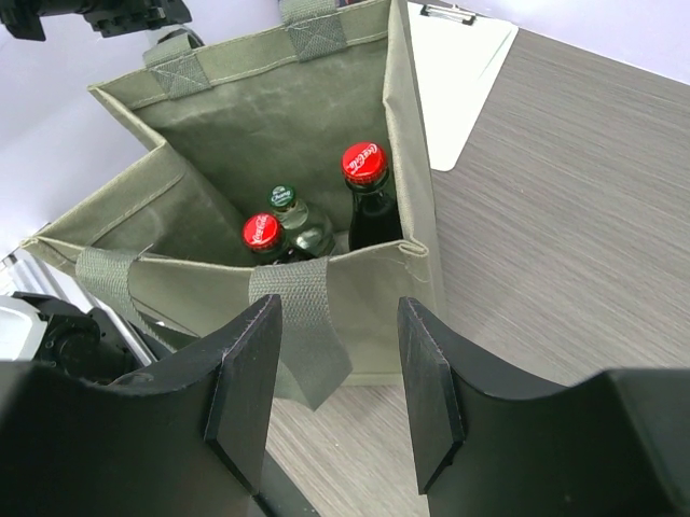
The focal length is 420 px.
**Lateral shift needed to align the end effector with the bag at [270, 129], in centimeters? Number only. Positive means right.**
-6.7

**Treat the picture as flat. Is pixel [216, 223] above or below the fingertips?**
above

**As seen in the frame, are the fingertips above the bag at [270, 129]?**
no

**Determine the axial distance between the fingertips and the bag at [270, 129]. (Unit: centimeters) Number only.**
24.7

